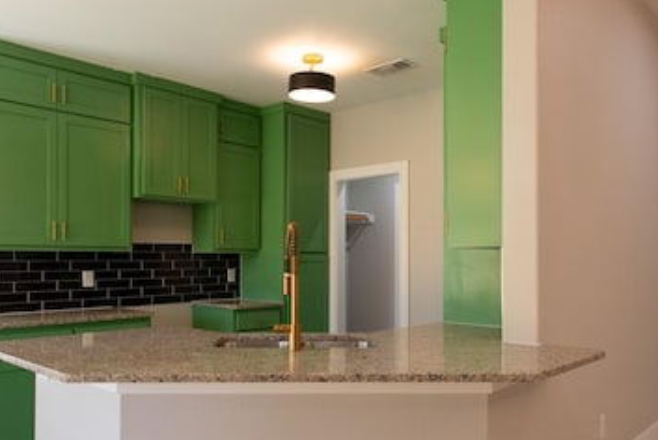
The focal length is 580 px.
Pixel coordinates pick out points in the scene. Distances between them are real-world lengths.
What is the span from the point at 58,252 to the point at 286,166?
193cm

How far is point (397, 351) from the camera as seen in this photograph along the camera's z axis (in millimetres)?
2112

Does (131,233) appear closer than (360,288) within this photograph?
Yes

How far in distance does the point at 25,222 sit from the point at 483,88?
2.88 metres

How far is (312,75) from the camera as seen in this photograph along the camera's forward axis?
3.46 metres

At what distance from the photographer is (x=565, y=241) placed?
262 centimetres

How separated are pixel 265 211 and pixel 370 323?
1813mm

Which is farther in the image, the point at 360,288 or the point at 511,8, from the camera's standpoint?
the point at 360,288

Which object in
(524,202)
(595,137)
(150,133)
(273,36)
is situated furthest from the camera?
(150,133)

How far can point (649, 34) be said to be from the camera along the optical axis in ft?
12.3

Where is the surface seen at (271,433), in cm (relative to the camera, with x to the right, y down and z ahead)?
(-20, 75, 199)

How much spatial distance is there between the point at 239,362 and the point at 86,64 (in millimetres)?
2952

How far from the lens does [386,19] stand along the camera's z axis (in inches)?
130

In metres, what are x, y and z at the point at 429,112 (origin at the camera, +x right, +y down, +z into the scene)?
(0.79, -0.83, 4.66)

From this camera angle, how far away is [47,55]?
12.5ft

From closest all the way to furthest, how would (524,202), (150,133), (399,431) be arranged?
1. (399,431)
2. (524,202)
3. (150,133)

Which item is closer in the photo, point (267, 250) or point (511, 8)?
point (511, 8)

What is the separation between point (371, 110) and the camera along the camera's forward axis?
16.7 ft

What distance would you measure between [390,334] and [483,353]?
0.56 metres

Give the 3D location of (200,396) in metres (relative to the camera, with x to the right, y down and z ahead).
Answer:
(-0.44, 0.61, 1.97)

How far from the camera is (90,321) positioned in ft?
11.8

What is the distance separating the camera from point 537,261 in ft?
7.83

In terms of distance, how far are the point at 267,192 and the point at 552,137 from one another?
304 centimetres
